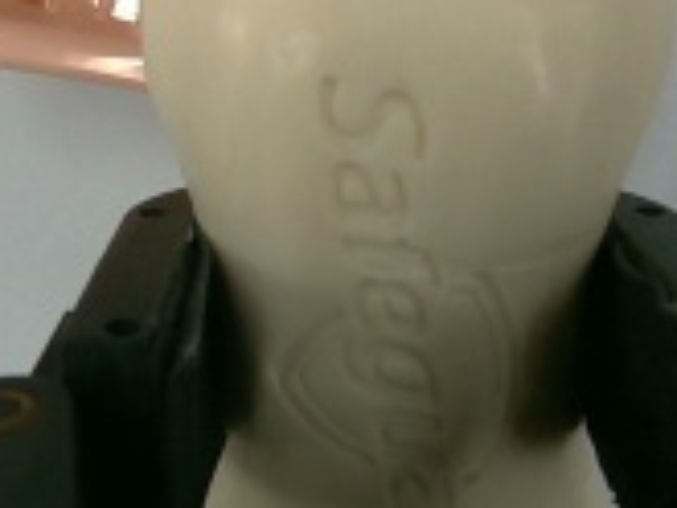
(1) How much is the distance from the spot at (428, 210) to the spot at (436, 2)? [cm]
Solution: 1.6 centimeters.
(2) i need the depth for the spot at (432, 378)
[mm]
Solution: 78 millimeters.
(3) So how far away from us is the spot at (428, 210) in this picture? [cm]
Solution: 7.0 centimeters.
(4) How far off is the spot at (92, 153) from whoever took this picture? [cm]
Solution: 18.5 centimeters.
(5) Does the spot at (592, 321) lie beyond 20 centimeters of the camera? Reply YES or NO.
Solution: NO.
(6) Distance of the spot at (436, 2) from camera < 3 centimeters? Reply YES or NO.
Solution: NO.
